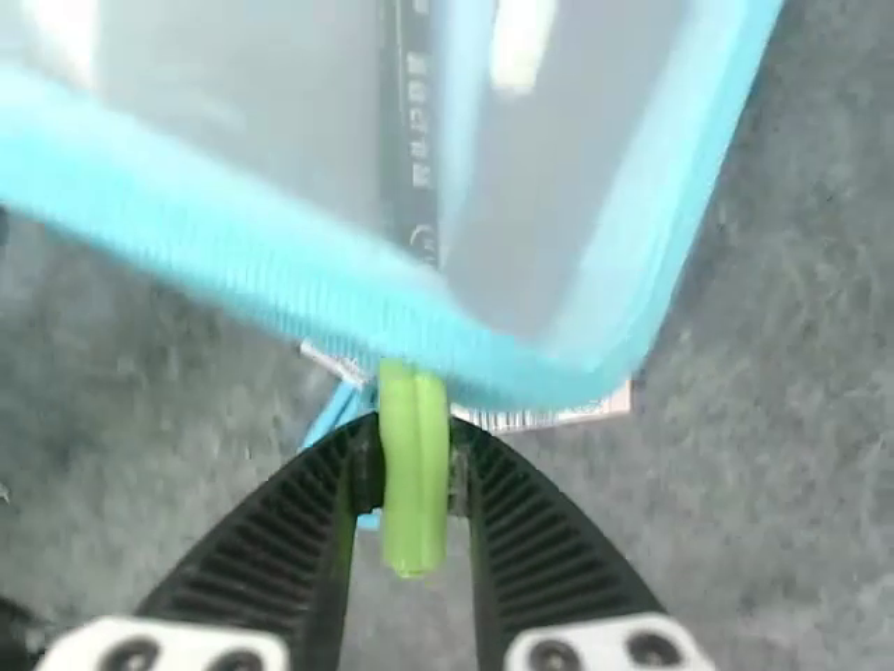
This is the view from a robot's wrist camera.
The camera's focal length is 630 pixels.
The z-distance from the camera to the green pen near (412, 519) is 12.2 centimeters.
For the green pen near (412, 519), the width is 1.2 centimeters.
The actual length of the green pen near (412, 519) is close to 4.2 centimeters.
